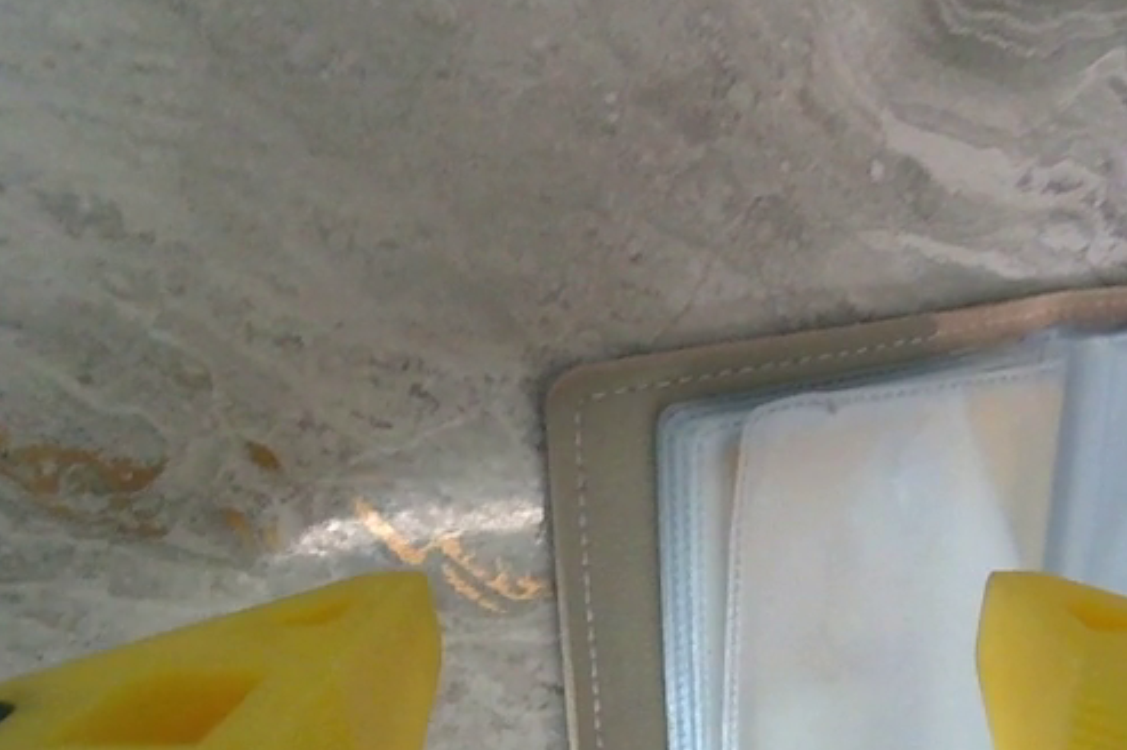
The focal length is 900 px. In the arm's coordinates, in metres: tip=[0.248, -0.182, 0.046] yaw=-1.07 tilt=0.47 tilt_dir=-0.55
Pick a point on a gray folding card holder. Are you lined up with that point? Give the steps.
Gray folding card holder: pixel (604, 408)
Where the gripper would land: (616, 501)
Error right in the image ≈ -0.001 m
Error up in the image ≈ 0.013 m
Image right, in the arm's axes = (cos(yaw), sin(yaw)) = (cos(-1.07), sin(-1.07)) = (0.480, -0.877)
Image up, in the arm's axes = (-sin(yaw), cos(yaw)) = (0.877, 0.480)
Move = error right × image right + error up × image up = -0.001 × (0.480, -0.877) + 0.013 × (0.877, 0.480) = (0.011, 0.007) m
New position = tip + move = (0.248, -0.182) + (0.011, 0.007) = (0.259, -0.175) m
Length of the move = √(0.011² + 0.007²) = 0.013 m
Lined up (within 0.02 m)? 0.013 < 0.02, so yes
